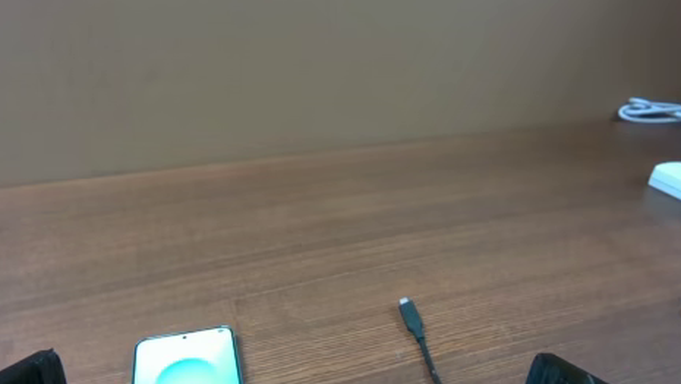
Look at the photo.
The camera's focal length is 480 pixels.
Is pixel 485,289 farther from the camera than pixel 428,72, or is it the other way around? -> Pixel 428,72 is further away.
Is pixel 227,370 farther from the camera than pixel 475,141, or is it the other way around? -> Pixel 475,141 is further away.
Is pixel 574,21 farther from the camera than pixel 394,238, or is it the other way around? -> Pixel 574,21 is further away.
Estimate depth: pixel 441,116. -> Somewhere near 72.2 centimeters.
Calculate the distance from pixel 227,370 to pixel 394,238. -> Best guess: 22.5 centimeters.
